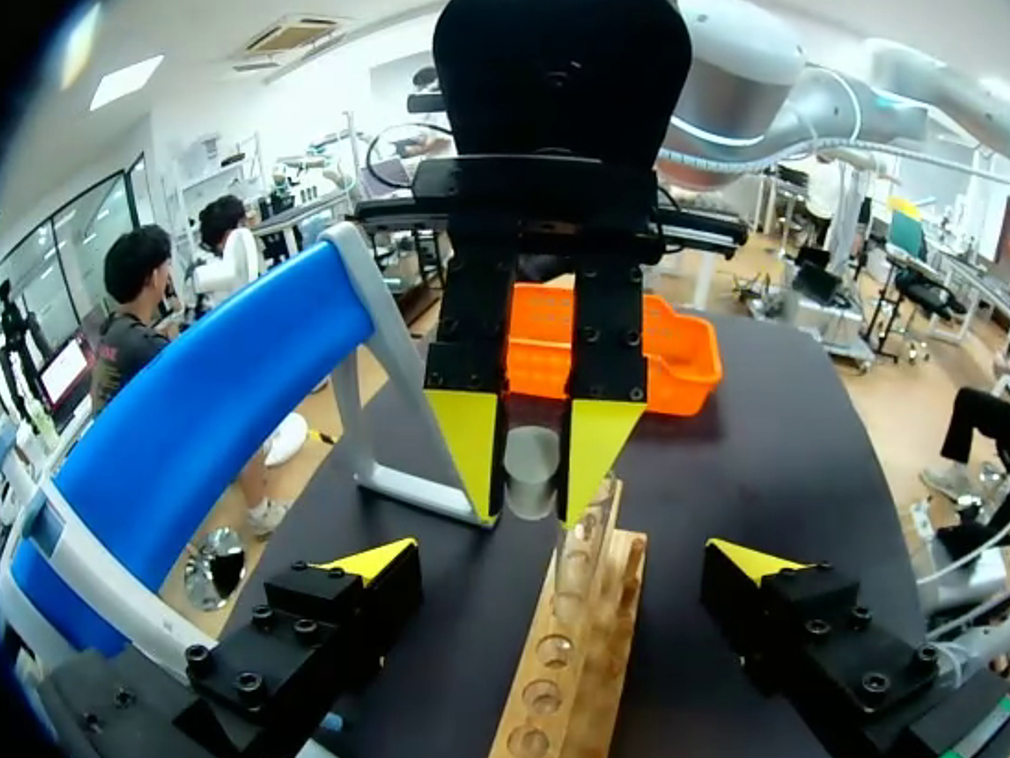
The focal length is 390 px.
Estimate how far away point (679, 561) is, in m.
0.320
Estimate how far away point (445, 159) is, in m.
0.108
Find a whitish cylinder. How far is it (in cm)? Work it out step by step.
Location: (533, 473)
Edge pixels: (531, 426), (531, 519)
Span in the image = 519 − 426 = 93 px
True span ≈ 2.9 cm
Distance from the camera = focal length × true span ÷ span in the image = 390 × 2.9 ÷ 93 = 12.2 cm
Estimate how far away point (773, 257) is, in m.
3.331
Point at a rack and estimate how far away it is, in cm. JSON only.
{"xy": [568, 688], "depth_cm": 17.4}
